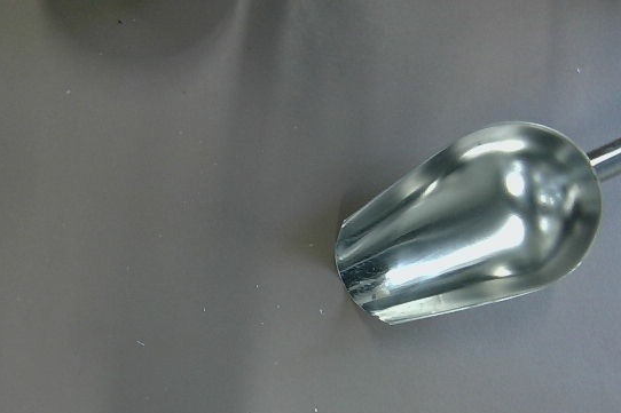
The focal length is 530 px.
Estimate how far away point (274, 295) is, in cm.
34.3
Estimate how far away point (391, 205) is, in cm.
31.9
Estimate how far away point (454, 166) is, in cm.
31.1
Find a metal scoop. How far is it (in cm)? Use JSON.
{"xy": [468, 224], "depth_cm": 31.2}
